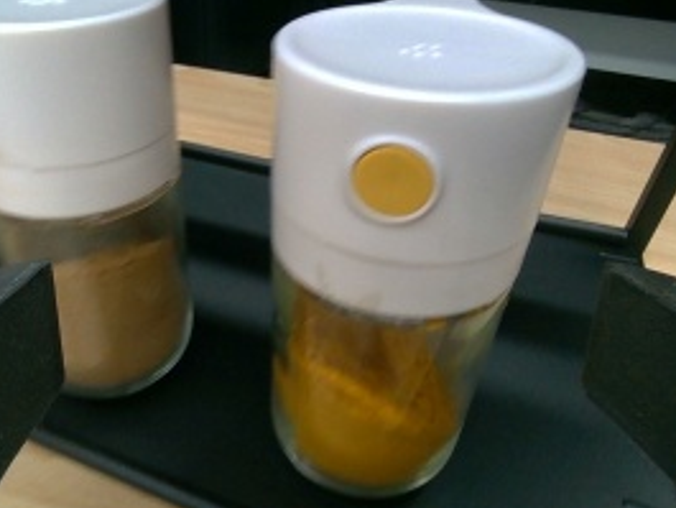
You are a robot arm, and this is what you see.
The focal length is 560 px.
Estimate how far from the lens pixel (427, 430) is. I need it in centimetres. Pixel (427, 430) sits about 14.7 centimetres away.
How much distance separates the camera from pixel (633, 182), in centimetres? The camera is 33.9 centimetres from pixel (633, 182).
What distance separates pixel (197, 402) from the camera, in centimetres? Approximately 17.9 centimetres.
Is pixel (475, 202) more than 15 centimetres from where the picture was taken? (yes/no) no
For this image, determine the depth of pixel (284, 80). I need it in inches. Somewhere near 4.1 inches.
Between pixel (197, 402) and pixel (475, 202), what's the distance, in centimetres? 11.7 centimetres
